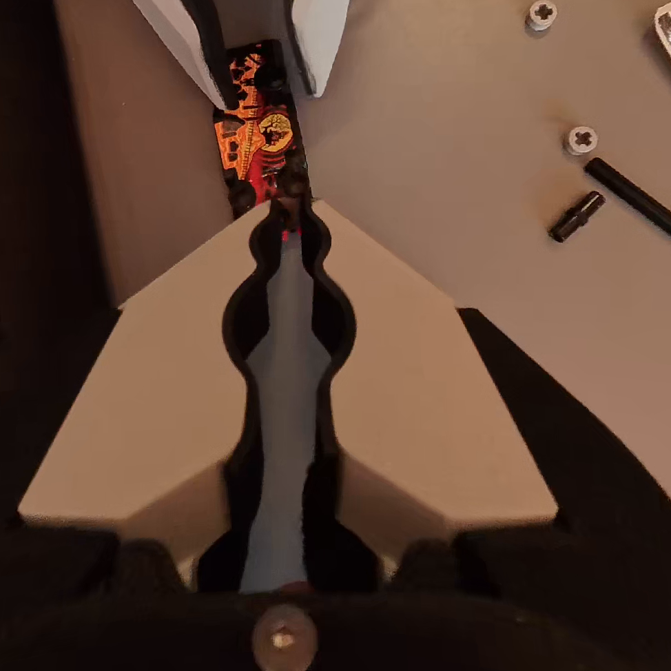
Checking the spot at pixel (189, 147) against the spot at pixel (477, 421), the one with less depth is the spot at pixel (477, 421).
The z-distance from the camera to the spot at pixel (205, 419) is 7.6 cm.
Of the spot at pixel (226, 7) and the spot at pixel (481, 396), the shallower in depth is the spot at pixel (481, 396).
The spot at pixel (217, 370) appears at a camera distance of 8.3 cm.
